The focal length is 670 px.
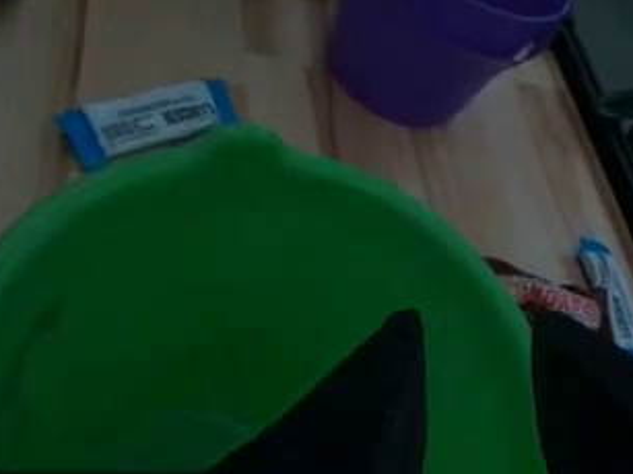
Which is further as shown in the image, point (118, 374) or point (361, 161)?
point (361, 161)

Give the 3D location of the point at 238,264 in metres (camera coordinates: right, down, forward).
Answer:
(-0.026, 0.010, 0.244)

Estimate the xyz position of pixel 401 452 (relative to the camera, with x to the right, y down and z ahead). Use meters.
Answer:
(0.009, 0.024, 0.073)

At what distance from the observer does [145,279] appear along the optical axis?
227mm

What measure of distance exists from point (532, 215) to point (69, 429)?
0.33 metres

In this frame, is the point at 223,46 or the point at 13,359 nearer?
the point at 13,359

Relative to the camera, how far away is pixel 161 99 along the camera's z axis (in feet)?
1.24

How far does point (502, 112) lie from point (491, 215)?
11.2 cm

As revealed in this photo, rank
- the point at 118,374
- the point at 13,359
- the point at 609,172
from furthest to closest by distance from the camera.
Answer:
the point at 609,172 > the point at 118,374 > the point at 13,359

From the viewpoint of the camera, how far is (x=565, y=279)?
0.43 m

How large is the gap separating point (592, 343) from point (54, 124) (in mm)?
330

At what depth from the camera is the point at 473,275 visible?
0.22 m

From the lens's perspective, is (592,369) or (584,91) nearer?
(592,369)

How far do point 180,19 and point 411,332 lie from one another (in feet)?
1.27

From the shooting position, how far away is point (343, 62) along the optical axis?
45.3 cm

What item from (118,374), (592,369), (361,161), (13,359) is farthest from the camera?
(361,161)

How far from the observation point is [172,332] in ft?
0.83

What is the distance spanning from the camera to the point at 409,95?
1.439 ft

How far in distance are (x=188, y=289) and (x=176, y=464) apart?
8.0 cm

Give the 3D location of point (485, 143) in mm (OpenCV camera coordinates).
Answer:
(126, -69, 482)

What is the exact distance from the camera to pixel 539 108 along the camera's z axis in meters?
0.54

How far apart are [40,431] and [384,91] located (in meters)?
0.30

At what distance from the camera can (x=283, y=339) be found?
26.7cm
